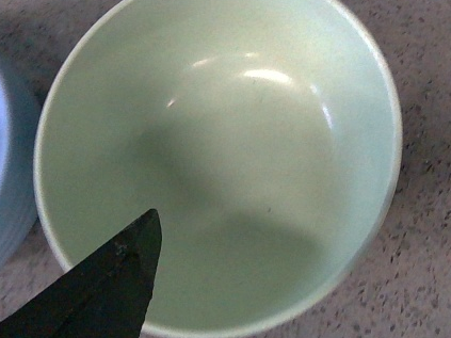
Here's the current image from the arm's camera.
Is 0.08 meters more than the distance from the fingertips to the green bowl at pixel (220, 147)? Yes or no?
no
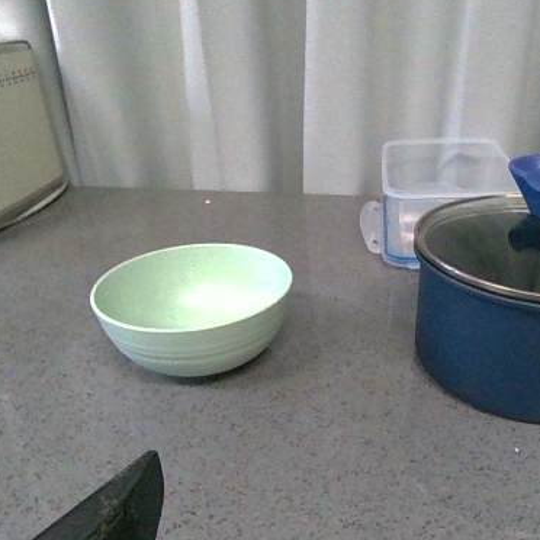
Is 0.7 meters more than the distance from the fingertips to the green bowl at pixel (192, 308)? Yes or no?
yes
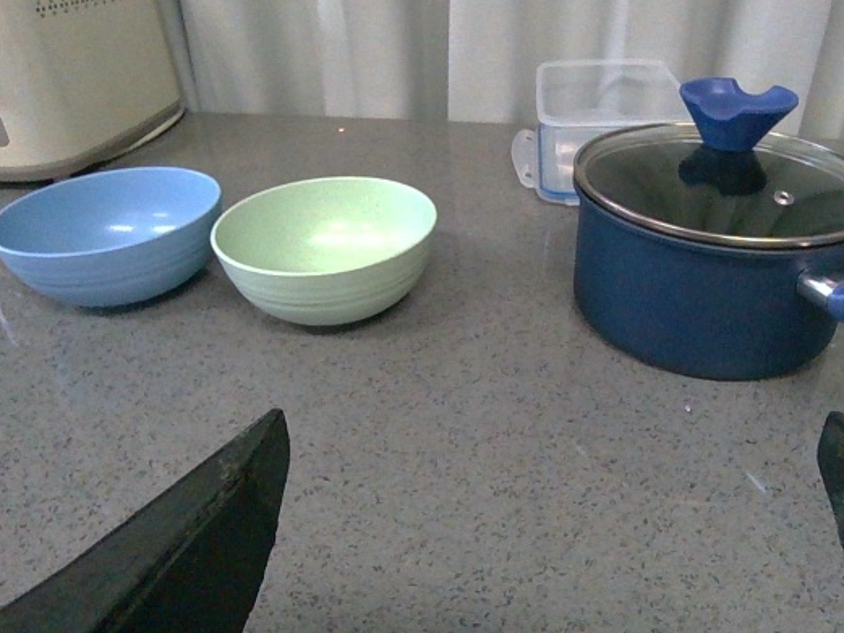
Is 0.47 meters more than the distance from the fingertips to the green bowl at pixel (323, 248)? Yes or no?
yes
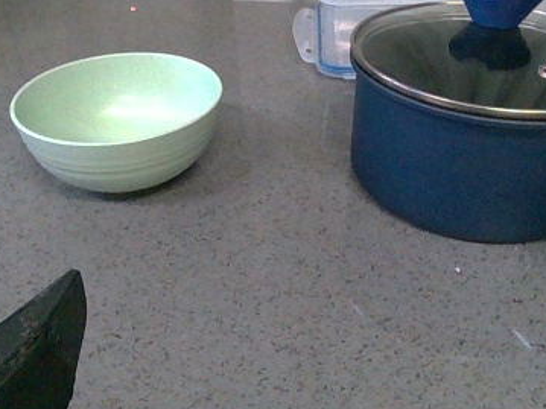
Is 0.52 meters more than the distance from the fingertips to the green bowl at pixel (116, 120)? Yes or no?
yes
